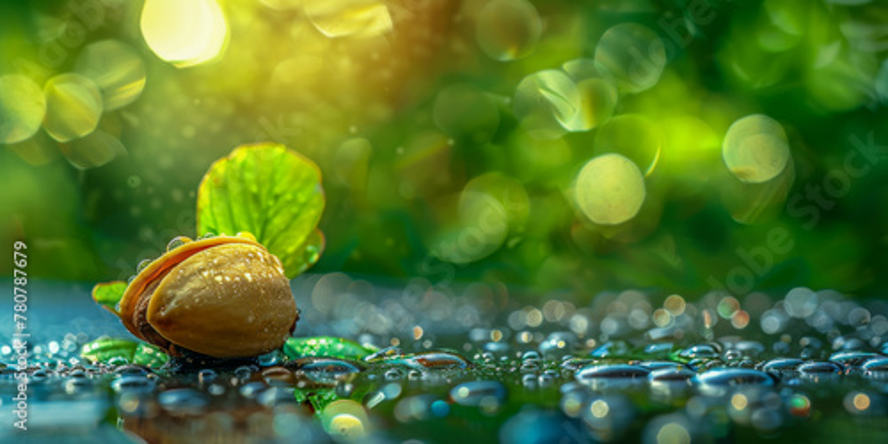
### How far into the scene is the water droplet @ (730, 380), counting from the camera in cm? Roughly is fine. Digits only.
11

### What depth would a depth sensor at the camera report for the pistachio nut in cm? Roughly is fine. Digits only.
12

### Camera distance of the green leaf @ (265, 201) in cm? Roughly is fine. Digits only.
14

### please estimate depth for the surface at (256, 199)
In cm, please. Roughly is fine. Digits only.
14

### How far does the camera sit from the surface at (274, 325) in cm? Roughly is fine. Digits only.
13

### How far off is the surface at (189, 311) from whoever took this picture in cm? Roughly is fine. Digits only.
12

